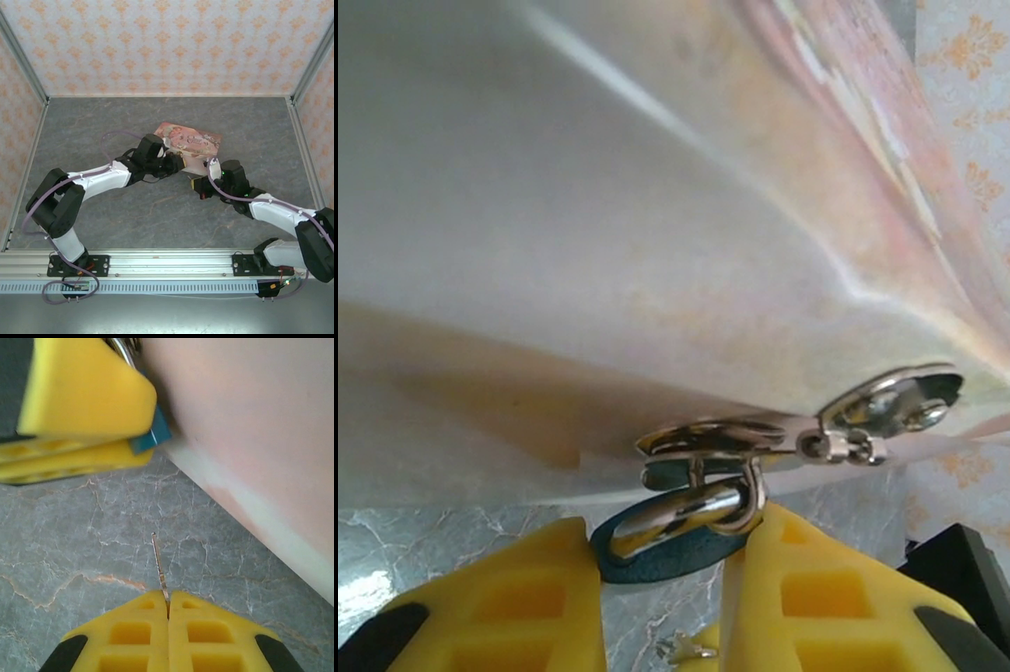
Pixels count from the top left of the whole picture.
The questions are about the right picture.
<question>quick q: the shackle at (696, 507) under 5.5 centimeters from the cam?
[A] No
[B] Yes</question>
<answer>[A] No</answer>
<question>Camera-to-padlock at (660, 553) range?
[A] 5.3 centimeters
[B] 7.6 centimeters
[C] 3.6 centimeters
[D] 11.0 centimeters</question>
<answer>[B] 7.6 centimeters</answer>
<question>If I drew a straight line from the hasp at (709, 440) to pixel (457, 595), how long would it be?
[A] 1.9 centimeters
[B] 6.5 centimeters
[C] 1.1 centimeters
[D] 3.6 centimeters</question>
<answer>[D] 3.6 centimeters</answer>
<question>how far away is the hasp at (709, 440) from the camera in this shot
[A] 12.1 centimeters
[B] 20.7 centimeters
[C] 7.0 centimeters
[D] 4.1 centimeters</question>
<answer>[C] 7.0 centimeters</answer>
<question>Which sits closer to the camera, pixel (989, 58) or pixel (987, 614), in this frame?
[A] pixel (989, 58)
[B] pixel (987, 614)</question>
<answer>[B] pixel (987, 614)</answer>
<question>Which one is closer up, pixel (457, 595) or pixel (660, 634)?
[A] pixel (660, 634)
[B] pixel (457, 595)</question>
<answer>[B] pixel (457, 595)</answer>
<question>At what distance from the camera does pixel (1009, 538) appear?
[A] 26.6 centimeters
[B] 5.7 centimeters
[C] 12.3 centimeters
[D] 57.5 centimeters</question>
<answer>[D] 57.5 centimeters</answer>
